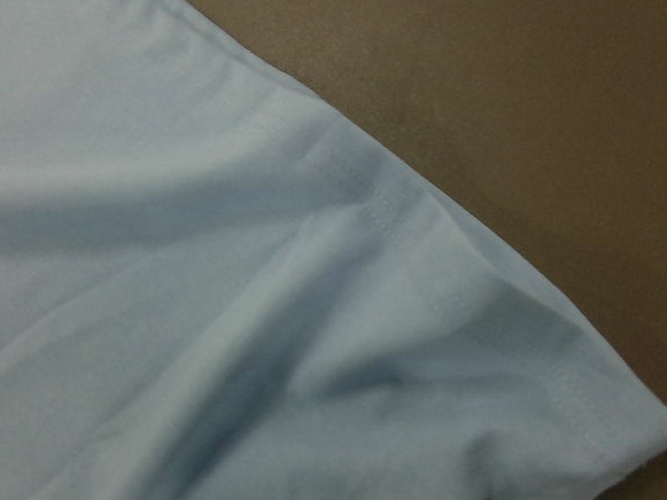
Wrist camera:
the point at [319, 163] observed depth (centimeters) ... 19.8
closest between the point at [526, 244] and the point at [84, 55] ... point at [526, 244]
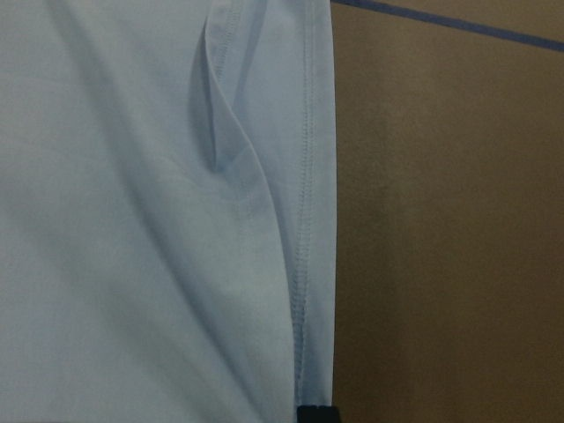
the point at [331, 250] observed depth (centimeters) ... 21.5
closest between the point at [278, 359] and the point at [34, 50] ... point at [278, 359]
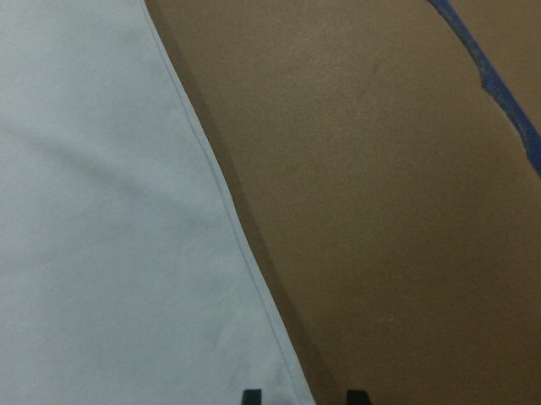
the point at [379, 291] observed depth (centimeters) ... 16.8
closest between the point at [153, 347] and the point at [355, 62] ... point at [153, 347]
